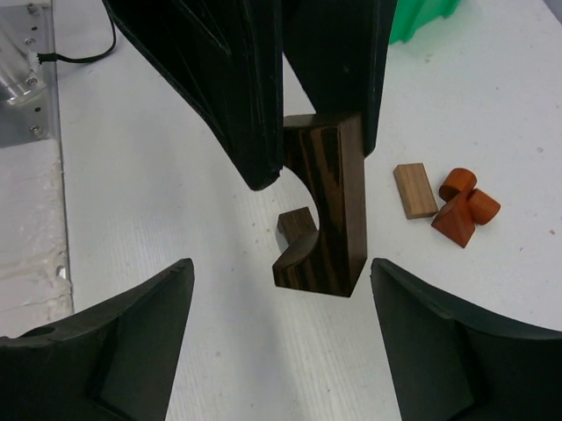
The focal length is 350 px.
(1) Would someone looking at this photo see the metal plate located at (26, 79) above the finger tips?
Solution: yes
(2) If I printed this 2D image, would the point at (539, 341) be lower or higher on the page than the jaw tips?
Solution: lower
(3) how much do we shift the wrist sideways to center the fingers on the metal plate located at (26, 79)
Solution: 11.0in left
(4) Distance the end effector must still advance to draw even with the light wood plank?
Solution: 6.7in
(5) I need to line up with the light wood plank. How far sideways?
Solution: 5.3in right
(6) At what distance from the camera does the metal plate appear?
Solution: 14.4in
